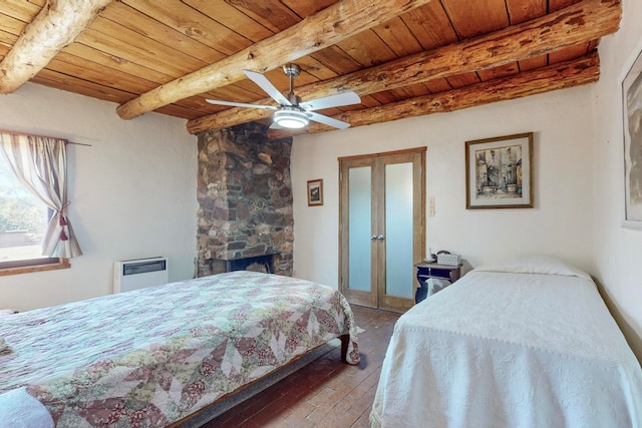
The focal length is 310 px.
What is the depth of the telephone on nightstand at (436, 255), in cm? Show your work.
Opposite edges: (424, 261), (451, 253)
Physical span ≈ 32.9 cm
Span in the image = √((451 - 424)² + (261 - 253)²) = 28 px
Distance from the camera = focal length × physical span / span in the image = 310 × 32.9 / 28 = 364.2 cm
